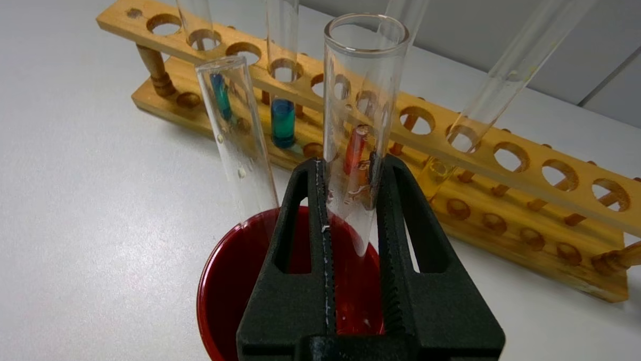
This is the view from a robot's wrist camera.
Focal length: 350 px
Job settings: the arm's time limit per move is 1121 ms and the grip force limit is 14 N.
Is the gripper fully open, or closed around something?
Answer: Closed around something
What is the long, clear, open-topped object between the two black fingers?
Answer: A test tube
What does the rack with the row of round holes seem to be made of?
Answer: It seems to be made of wood.
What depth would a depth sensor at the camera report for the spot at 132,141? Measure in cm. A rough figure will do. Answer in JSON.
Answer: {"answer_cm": 28}
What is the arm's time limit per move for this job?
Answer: The time limit per move is 1121 ms.
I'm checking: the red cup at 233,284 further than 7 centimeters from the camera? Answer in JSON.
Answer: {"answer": true}
